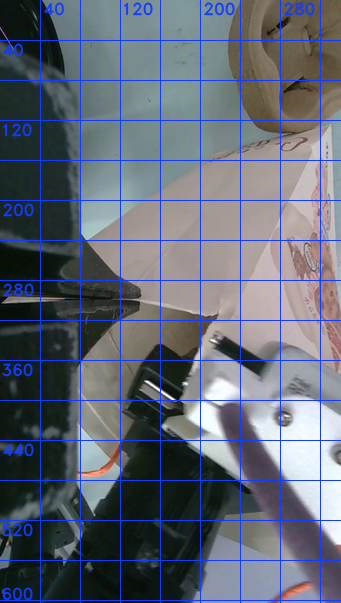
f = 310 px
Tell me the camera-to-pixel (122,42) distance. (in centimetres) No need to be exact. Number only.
25
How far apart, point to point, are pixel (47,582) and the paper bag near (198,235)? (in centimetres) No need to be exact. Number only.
51
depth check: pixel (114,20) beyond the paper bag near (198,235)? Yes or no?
yes
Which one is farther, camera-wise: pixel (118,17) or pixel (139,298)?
pixel (118,17)
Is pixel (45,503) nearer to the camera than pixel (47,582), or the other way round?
pixel (45,503)
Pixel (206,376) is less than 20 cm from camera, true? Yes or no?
yes
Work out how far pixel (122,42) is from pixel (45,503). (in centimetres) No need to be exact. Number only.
33
